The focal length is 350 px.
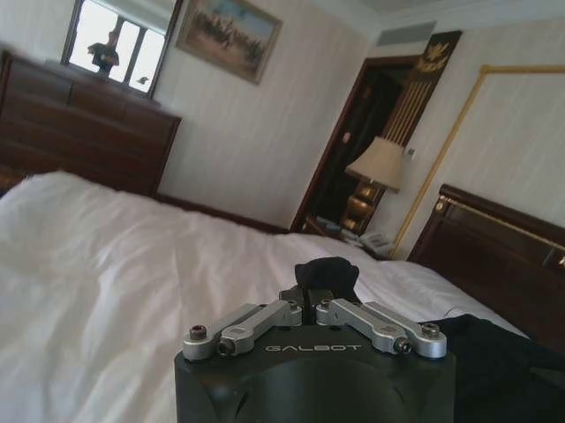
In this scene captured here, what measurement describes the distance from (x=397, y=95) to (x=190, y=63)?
74.02 inches

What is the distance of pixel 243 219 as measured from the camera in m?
3.669

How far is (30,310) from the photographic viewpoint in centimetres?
62.8

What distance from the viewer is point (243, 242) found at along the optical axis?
1.413 m

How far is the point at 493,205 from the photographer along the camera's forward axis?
1.900 m

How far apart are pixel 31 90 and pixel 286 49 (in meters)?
2.076

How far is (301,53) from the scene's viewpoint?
330.1 centimetres

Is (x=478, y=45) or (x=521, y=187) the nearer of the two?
(x=521, y=187)

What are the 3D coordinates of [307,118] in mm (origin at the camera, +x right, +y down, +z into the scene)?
(241, -1005, 3556)

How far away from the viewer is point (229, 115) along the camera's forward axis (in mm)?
3279

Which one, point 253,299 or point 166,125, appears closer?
point 253,299

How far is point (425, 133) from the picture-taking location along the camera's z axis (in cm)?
254.3

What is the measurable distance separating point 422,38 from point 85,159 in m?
2.826

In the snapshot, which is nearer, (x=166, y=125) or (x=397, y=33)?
(x=166, y=125)

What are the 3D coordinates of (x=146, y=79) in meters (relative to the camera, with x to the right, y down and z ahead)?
(-1.156, -1.151, 2.900)

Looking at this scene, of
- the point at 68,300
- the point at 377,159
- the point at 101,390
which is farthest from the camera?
the point at 377,159

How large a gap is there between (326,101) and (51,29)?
2387mm

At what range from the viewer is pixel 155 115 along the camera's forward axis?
2.632 metres

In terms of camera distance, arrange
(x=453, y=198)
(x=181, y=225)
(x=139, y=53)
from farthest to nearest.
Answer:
(x=139, y=53), (x=453, y=198), (x=181, y=225)

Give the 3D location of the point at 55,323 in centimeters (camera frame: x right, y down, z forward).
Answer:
(-41.3, 19.4, 62.3)

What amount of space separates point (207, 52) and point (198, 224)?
2189 millimetres

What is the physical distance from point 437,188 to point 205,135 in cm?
208.2

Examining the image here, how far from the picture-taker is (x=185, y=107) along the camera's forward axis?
3117 millimetres
